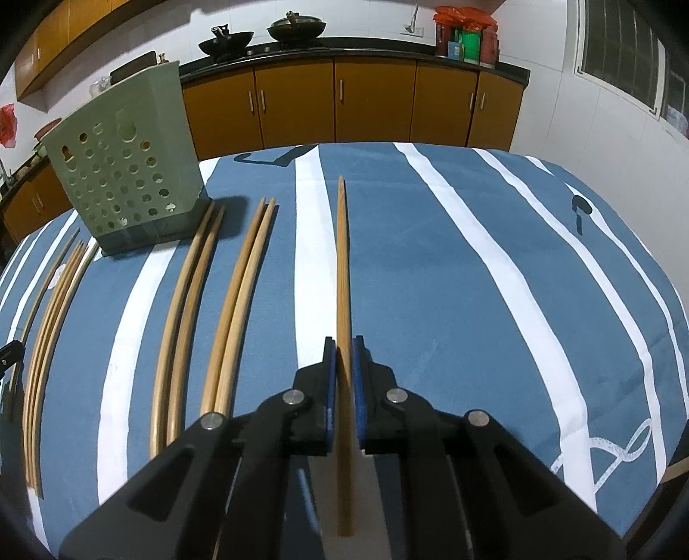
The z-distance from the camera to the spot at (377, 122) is 122.8 cm.
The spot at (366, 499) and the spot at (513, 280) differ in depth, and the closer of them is the spot at (366, 499).
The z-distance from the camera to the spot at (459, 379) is 12.2 cm.
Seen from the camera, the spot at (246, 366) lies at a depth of 12.7 cm.
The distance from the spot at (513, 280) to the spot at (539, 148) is 163.4 cm.
